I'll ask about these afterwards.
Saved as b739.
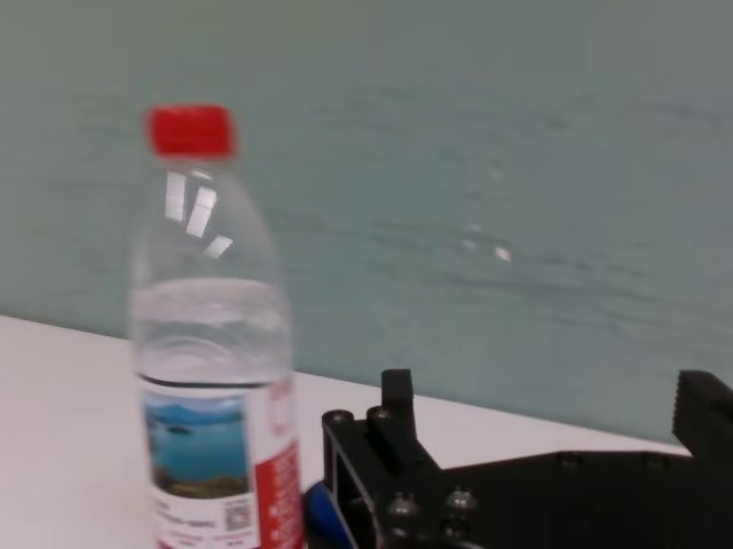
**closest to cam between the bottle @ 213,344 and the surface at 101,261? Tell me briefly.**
The bottle @ 213,344, by the look of it.

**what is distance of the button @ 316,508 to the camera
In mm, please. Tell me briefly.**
Around 346 mm.

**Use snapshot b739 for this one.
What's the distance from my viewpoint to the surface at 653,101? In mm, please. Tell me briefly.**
Roughly 448 mm.

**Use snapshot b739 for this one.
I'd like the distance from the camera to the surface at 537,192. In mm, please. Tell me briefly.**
Maybe 496 mm.

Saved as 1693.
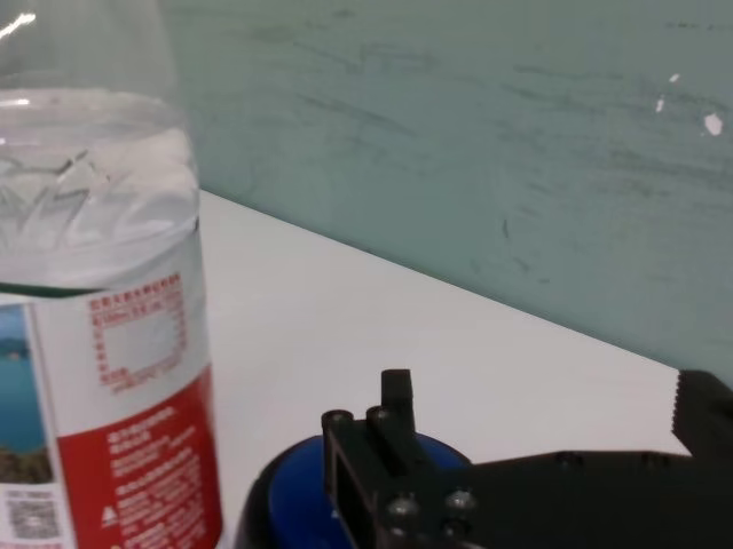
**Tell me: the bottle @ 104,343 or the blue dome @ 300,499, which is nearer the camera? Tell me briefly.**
That would be the bottle.

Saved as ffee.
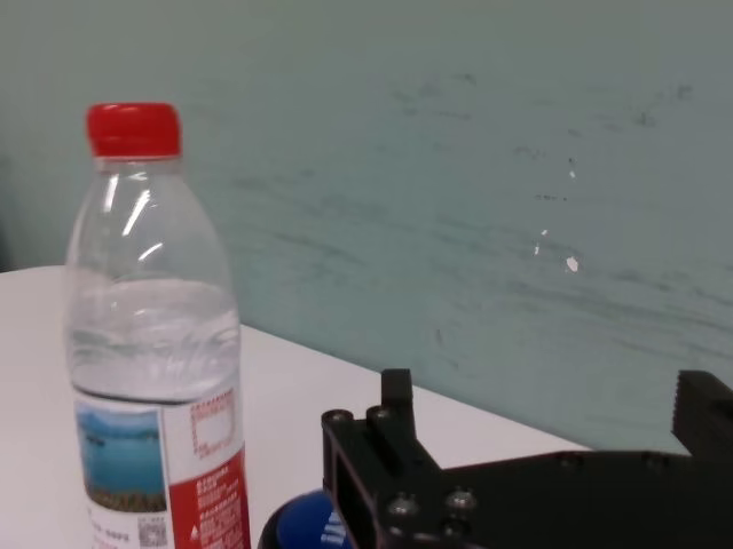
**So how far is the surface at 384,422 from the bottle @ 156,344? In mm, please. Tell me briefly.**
Roughly 131 mm.

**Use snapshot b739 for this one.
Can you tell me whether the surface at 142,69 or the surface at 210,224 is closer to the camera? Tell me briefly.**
Closer: the surface at 210,224

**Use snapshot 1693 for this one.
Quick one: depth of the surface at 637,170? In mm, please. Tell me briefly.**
It's about 351 mm away.

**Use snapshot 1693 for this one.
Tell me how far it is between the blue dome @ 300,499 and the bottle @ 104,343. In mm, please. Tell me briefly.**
Somewhere around 90 mm.

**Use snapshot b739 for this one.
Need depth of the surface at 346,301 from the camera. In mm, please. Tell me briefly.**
Somewhere near 591 mm.

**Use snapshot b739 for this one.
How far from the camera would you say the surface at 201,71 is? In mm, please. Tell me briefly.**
I'd estimate 606 mm.

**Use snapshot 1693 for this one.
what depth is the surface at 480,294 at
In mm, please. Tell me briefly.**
The camera is 448 mm from the surface at 480,294.

